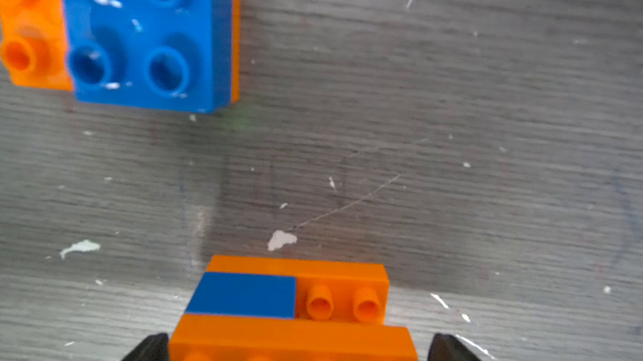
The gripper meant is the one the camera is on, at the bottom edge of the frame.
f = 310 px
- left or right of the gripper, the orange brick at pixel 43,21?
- left
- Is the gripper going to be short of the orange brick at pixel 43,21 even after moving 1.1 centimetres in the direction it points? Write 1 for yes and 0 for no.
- 1
